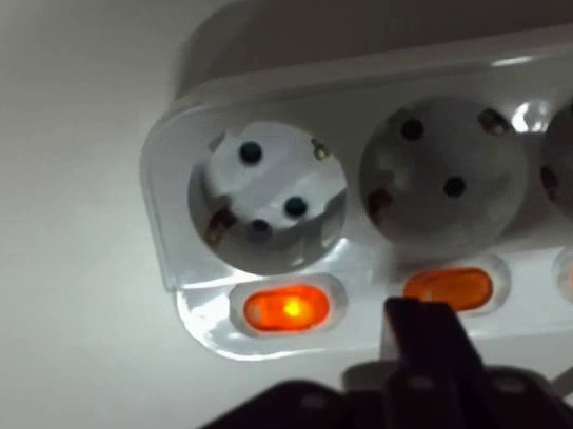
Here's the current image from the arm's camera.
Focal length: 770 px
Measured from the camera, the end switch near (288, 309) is 20.0 centimeters away.
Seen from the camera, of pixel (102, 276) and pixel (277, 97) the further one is pixel (102, 276).
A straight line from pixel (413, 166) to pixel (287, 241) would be 3.8 centimeters long.
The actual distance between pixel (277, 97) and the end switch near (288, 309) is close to 5.5 centimeters.
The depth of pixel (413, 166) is 19.9 centimeters.
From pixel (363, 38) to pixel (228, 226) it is 6.4 centimeters.
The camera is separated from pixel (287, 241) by 20.4 centimeters.
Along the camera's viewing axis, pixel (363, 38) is 21.5 centimeters out.
